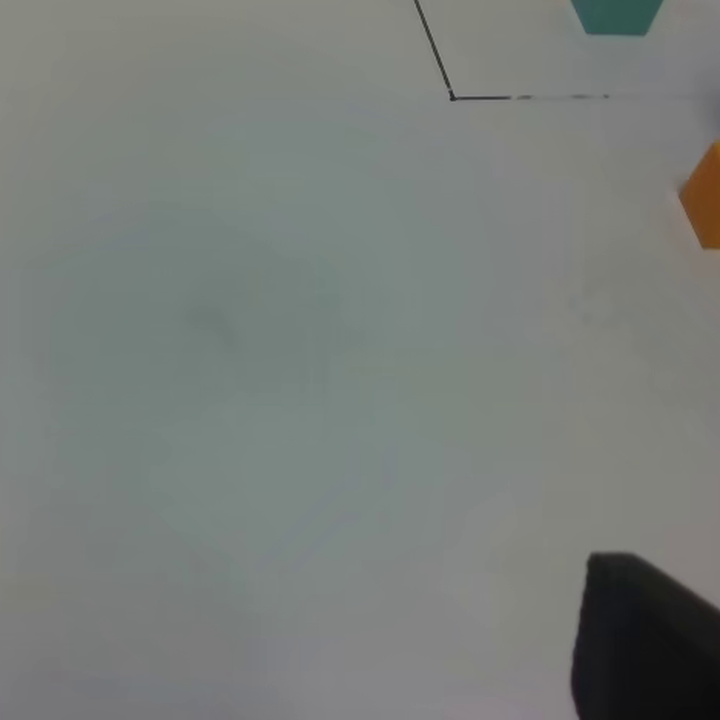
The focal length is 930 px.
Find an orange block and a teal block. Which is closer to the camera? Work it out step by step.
Orange block: at (710, 197), depth ≈ 48.4 cm
Teal block: at (610, 6), depth ≈ 57.0 cm
Comparison: 48.4 < 57.0
Closer: orange block
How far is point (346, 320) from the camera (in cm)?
44.0
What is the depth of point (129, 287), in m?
0.439
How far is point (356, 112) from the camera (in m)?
0.524
